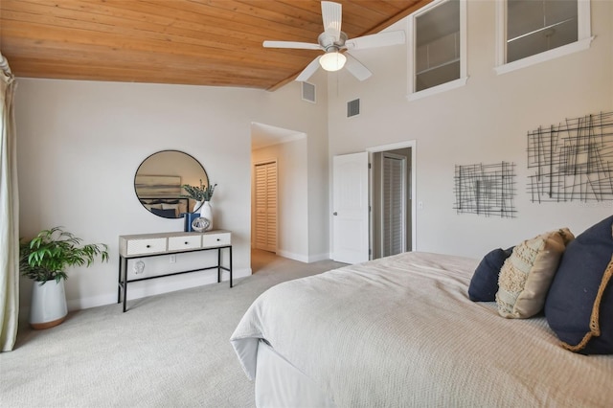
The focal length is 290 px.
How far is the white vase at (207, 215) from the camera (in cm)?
370.1
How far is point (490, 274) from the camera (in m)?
1.370
